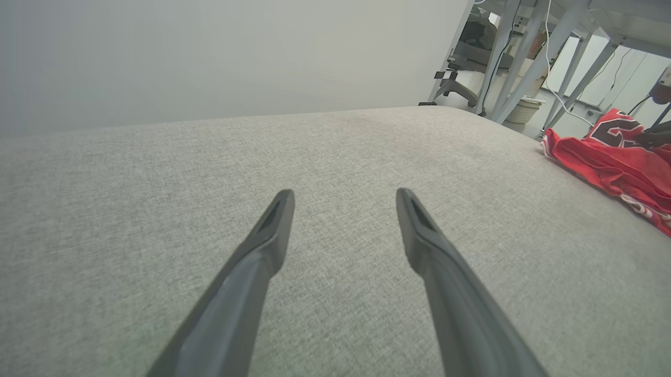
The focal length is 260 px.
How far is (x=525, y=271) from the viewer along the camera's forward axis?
6.18 inches

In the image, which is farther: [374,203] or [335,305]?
[374,203]

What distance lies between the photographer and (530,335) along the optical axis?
4.78 inches

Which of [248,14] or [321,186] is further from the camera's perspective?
[248,14]

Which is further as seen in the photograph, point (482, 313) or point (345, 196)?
point (345, 196)

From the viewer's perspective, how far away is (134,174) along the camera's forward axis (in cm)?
14.9

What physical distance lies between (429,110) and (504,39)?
101.2 centimetres

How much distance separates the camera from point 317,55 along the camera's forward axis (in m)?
0.479

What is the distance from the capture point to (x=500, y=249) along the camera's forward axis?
167 millimetres

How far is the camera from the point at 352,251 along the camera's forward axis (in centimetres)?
13.7

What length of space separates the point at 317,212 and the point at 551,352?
0.449 feet

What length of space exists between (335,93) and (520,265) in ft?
1.558

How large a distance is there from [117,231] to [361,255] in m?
0.118

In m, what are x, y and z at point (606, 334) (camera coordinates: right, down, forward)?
(0.153, 0.088, 0.134)

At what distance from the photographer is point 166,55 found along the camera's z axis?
0.362 m

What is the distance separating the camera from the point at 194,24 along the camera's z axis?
35.7cm

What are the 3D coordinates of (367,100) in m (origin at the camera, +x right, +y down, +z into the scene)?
(0.078, -0.190, 0.615)

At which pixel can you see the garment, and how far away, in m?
(618, 162), 0.298 m
